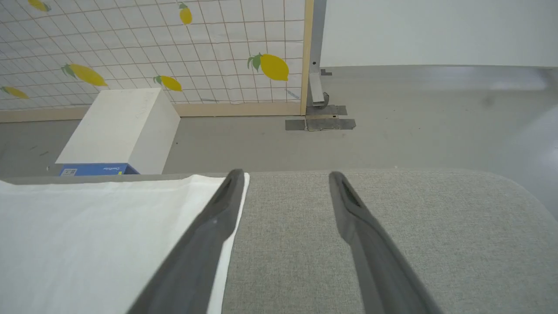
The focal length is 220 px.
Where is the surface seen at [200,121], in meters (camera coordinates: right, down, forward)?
(-0.293, -0.133, 0.814)

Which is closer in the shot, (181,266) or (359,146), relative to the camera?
(181,266)

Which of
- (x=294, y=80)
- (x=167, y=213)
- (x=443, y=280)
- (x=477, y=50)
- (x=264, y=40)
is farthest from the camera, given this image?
(x=477, y=50)

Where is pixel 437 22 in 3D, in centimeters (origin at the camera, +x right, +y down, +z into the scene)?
(52.0, -43.9, 67.7)

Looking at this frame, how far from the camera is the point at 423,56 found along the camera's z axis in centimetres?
78.2

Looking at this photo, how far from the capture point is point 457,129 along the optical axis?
721 millimetres

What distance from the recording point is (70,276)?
197mm

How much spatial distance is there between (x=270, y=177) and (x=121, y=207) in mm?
176

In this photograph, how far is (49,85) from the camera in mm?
692

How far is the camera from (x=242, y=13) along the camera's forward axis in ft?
1.652

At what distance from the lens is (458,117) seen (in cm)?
74.8

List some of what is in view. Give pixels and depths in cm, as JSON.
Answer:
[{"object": "white box", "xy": [117, 126], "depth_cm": 61.4}]

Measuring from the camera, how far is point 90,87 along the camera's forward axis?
2.293 feet

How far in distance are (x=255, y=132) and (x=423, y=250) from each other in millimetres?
626

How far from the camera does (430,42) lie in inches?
28.92

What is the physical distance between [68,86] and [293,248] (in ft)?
3.073

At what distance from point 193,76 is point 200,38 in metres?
0.135

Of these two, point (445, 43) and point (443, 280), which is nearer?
point (443, 280)
